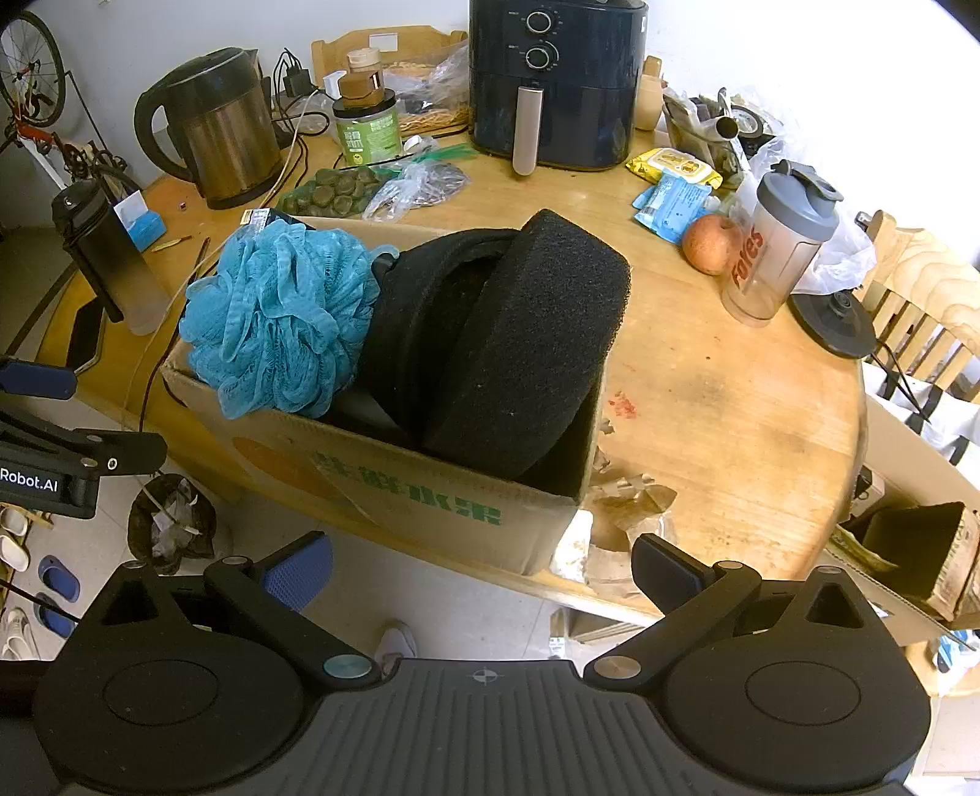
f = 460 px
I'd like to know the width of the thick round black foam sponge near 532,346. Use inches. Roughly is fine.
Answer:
2 inches
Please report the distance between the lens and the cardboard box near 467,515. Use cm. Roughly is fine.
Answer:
25 centimeters
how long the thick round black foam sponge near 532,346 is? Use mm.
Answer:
109 millimeters
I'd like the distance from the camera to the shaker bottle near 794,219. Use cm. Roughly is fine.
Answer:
33 centimeters
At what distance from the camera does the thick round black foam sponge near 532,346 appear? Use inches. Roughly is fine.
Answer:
6 inches
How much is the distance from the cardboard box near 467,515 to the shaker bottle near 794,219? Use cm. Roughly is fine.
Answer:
39 centimeters
